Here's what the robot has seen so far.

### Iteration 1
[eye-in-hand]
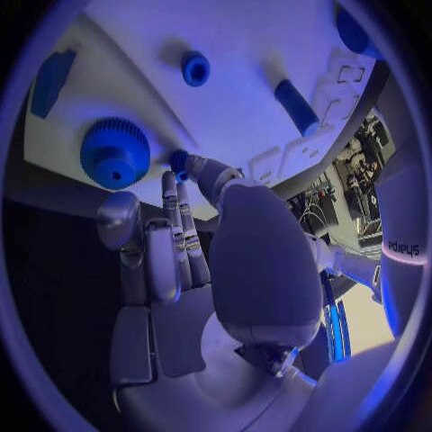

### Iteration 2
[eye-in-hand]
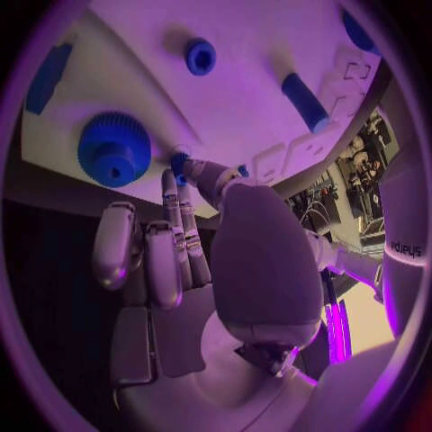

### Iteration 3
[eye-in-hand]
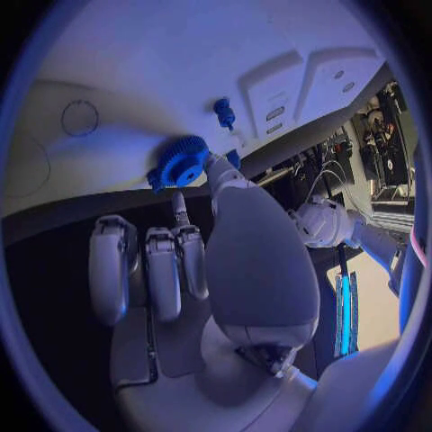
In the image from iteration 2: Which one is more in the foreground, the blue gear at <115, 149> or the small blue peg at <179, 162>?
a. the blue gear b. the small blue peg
a. the blue gear
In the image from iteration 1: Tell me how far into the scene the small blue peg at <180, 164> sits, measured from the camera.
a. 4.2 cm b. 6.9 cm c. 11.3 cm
c. 11.3 cm

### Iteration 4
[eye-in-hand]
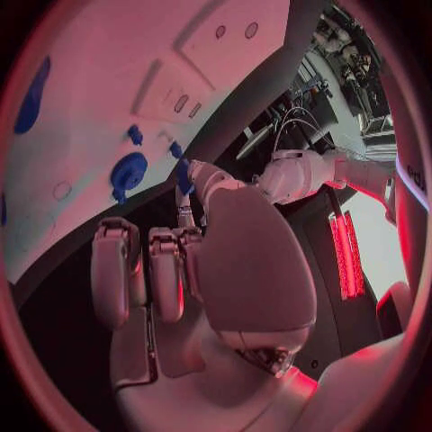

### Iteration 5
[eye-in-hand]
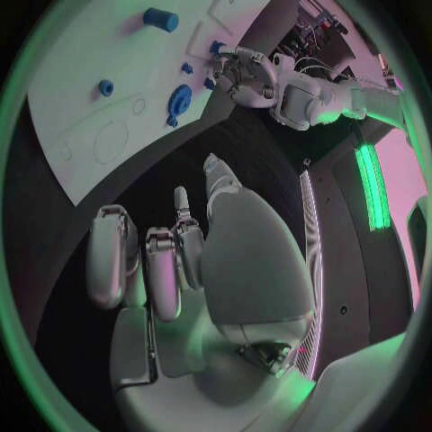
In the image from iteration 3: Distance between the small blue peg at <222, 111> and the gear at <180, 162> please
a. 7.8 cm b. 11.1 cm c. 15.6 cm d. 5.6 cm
d. 5.6 cm
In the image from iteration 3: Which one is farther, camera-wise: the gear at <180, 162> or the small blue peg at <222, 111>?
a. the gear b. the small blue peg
a. the gear
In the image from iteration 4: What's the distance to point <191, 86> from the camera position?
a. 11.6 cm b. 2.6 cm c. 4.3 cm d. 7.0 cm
a. 11.6 cm
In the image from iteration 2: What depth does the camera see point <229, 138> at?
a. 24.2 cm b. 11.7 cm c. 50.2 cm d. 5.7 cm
b. 11.7 cm
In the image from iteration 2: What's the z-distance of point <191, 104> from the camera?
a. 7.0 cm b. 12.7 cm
a. 7.0 cm
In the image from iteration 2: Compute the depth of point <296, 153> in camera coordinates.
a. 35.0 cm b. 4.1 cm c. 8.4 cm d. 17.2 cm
d. 17.2 cm
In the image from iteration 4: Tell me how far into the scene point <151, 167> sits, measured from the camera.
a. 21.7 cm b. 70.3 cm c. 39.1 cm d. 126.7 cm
a. 21.7 cm
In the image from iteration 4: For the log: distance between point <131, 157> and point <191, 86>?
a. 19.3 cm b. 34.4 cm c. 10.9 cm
c. 10.9 cm
